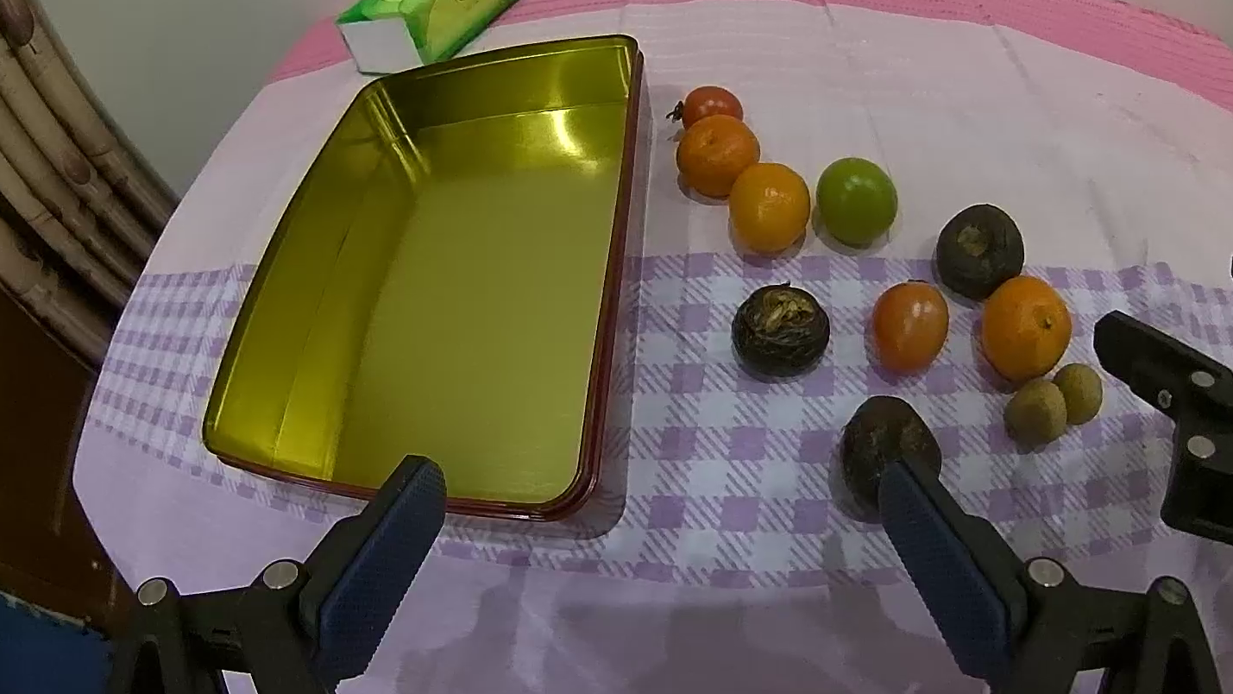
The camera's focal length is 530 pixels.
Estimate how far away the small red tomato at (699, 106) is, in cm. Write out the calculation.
Real size: about 3.4 cm
Edges: (673, 110), (739, 100)
Size in the image = sqrt((739 - 673)^2 + (110 - 100)^2) = 67 px
Depth = focal length * real size / size in the image = 530 * 3.4 / 67 = 26.9 cm
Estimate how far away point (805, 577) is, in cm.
15.7
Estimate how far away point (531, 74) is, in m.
0.26
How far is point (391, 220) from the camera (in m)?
0.27
